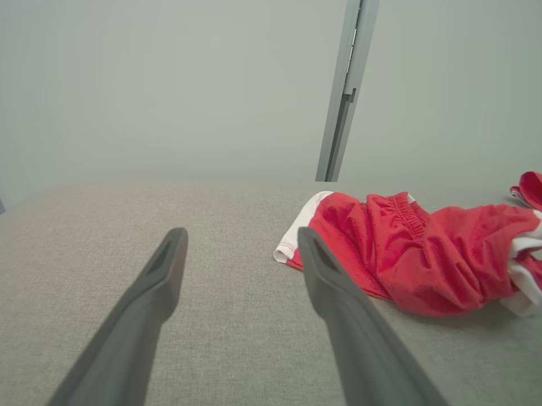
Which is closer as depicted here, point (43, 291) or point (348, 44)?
point (43, 291)

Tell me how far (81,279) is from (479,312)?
36.1 cm

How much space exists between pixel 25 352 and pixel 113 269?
9.1 cm

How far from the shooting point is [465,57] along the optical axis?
71.9cm

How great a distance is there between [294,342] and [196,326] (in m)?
0.078

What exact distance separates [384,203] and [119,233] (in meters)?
0.298

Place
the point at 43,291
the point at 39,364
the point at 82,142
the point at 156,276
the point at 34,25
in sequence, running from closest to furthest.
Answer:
the point at 156,276
the point at 39,364
the point at 43,291
the point at 34,25
the point at 82,142

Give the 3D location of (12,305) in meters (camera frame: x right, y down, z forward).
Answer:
(-0.220, 0.087, 0.207)

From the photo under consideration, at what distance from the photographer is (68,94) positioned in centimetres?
62.9

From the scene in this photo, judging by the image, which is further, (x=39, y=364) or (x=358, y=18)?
(x=358, y=18)

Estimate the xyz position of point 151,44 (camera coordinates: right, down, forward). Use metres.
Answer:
(-0.271, -0.357, 0.612)

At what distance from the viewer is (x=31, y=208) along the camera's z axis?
0.359 m

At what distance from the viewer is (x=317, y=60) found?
26.81 inches

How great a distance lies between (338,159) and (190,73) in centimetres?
45.2

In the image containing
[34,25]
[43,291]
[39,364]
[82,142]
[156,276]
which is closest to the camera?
[156,276]

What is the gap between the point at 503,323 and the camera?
0.243 metres

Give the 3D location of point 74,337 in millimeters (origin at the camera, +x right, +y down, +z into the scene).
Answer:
(-149, 102, 190)

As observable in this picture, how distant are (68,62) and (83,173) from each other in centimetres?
27.6

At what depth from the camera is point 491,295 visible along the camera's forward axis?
8.26 inches

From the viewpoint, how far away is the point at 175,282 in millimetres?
81

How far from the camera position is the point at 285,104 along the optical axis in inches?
28.16

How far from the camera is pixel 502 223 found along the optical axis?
8.63 inches
